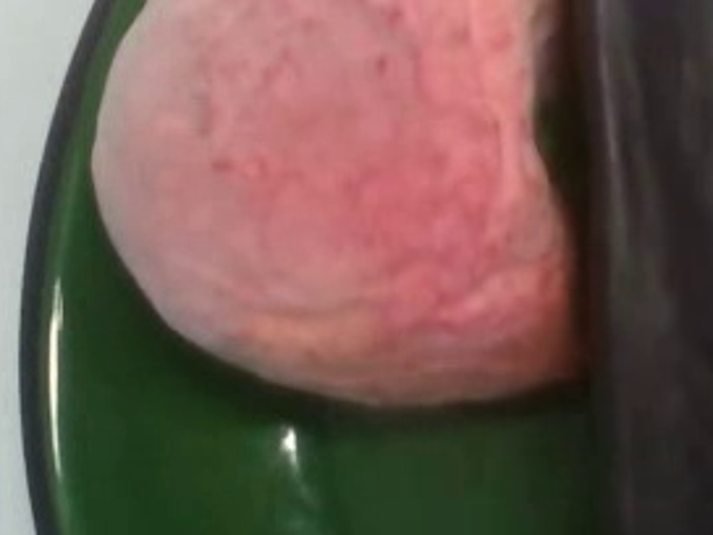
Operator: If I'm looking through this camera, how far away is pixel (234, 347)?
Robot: 20.5 centimeters
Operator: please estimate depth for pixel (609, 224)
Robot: 18.4 centimeters
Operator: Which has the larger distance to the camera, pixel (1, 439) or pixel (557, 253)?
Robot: Pixel (1, 439)
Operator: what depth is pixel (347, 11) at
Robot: 19.0 centimeters
